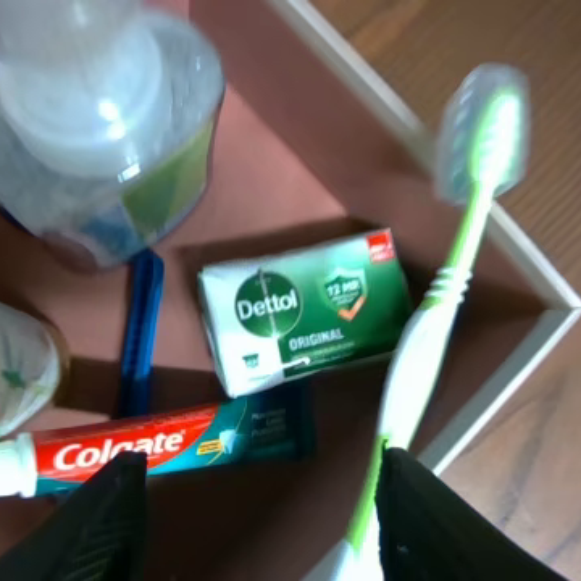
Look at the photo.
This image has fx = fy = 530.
**Question:** Should the end effector go left or right so it's aligned with the green soap pack?
(A) left
(B) right
**Answer:** (B) right

**Question:** The green toothbrush: how do the jaws need to move on all three axes to get there?
(A) 6.5 cm left; 4.4 cm down; 7.9 cm forward
(B) 6.5 cm right; 4.4 cm up; 7.9 cm forward
(C) 6.5 cm right; 4.4 cm down; 7.9 cm forward
(D) 6.5 cm left; 4.4 cm up; 7.9 cm forward
**Answer:** (B) 6.5 cm right; 4.4 cm up; 7.9 cm forward

**Question:** Is the gripper's aim off the toothpaste tube at x=252, y=428 by no more than 3.3 cm?
(A) No
(B) Yes
**Answer:** (A) No

